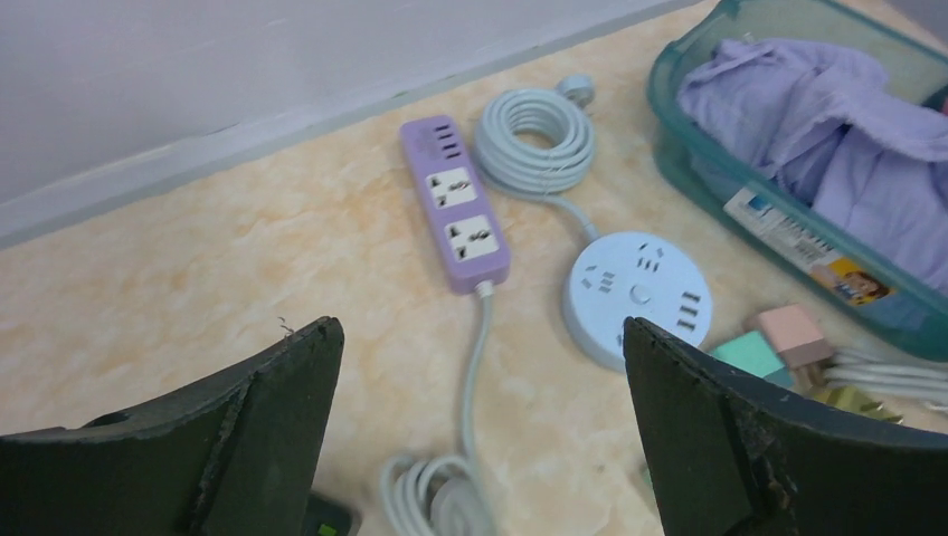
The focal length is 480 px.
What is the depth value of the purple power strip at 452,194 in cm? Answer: 38.9
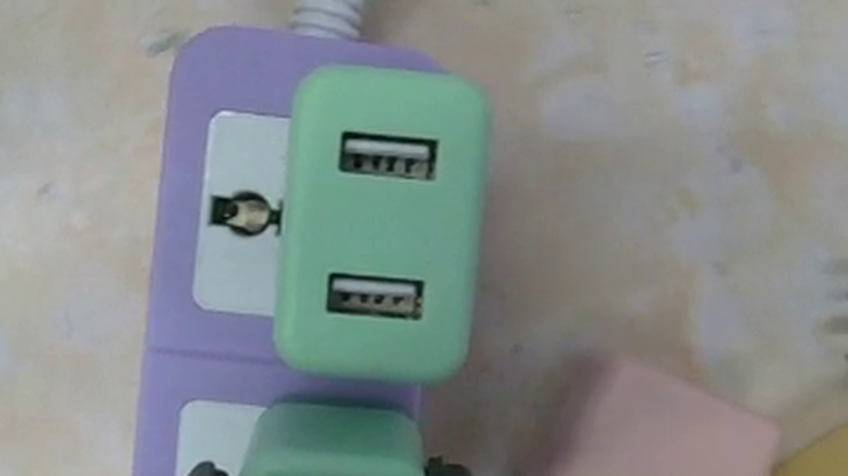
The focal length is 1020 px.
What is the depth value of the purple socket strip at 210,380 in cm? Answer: 17.5
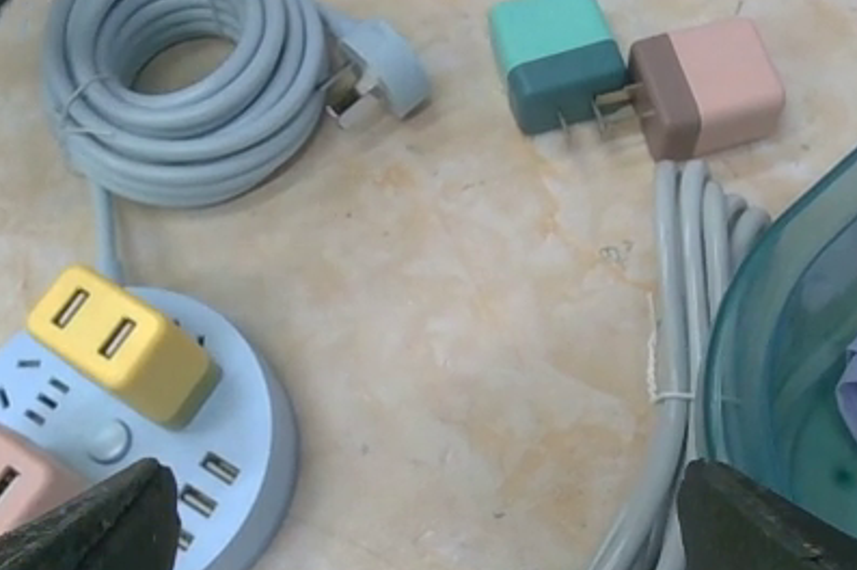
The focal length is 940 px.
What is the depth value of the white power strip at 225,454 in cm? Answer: 29.1
